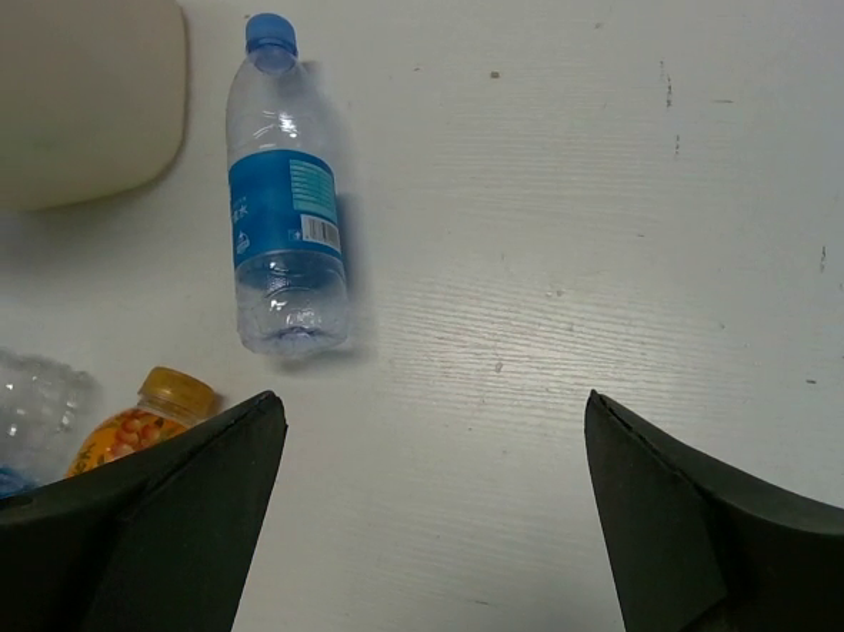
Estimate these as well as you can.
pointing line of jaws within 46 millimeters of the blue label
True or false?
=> False
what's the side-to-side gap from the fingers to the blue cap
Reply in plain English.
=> I'd say 120 millimeters left.
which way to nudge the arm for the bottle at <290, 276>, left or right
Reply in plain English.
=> Hmm, left.
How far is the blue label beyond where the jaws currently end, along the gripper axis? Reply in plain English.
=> I'd say 182 millimeters.
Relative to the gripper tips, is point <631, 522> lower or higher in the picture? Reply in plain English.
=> In the picture, point <631, 522> appears lower than the gripper tips.
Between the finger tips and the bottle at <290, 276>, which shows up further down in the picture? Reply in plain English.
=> The finger tips are further down in the picture.
